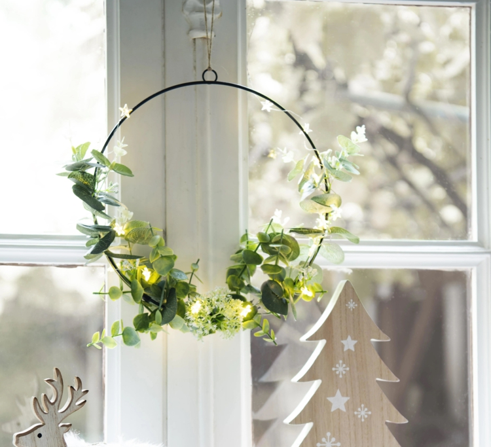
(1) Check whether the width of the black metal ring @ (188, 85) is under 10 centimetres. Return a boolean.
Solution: False
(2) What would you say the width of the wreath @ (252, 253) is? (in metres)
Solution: 0.344
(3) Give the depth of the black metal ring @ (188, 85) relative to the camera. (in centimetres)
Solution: 86.7
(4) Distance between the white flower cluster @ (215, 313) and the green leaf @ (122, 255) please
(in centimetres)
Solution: 13.9
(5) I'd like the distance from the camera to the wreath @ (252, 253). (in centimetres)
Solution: 84.7
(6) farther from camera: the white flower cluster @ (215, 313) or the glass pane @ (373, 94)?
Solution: glass pane
